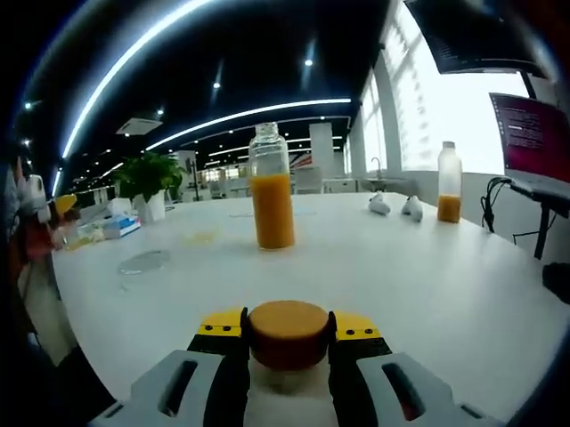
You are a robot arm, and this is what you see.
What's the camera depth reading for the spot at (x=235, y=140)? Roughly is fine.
4.8 metres
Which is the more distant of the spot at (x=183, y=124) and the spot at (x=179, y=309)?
the spot at (x=183, y=124)
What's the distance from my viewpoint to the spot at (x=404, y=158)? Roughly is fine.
1.7 metres
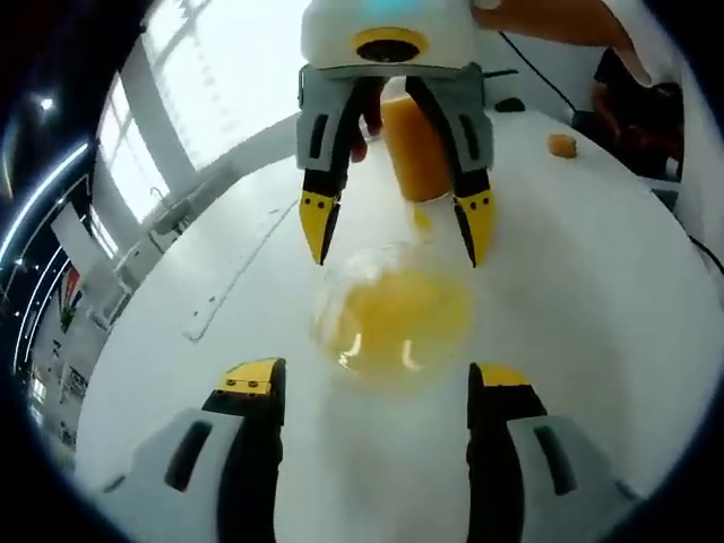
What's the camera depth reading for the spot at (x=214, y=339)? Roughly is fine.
0.2 metres
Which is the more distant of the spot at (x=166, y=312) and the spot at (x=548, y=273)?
the spot at (x=166, y=312)
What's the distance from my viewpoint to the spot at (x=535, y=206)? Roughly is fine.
0.2 metres
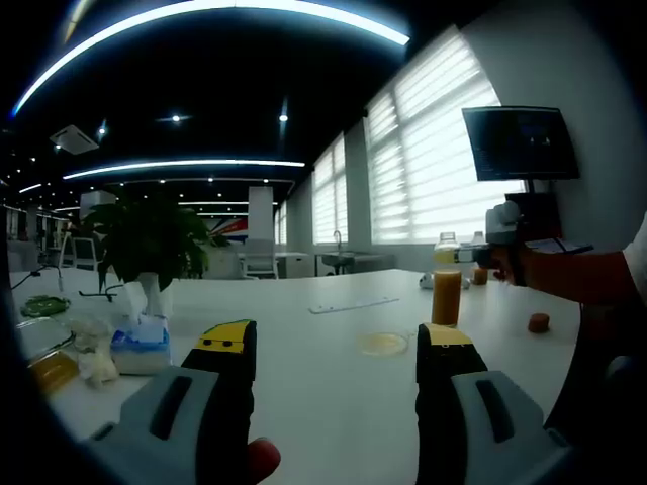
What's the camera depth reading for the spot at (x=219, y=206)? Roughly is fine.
5.0 metres
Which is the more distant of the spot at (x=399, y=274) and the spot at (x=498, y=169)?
the spot at (x=399, y=274)
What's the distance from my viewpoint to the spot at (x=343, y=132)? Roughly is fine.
3.2 metres
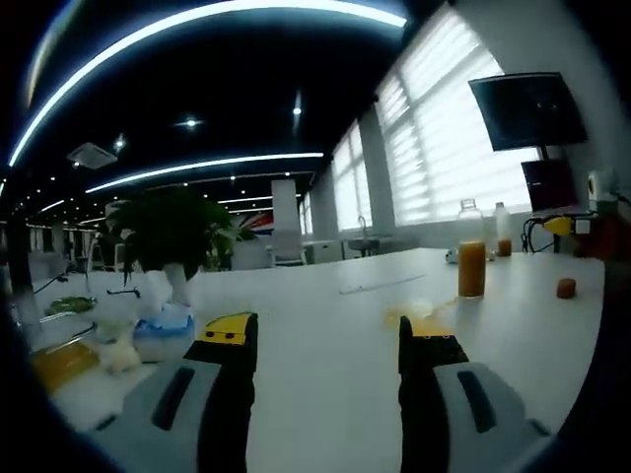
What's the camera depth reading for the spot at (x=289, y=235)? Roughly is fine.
3.0 metres
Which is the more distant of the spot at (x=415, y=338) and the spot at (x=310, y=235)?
the spot at (x=310, y=235)
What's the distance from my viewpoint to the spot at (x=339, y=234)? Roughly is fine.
4.4 metres
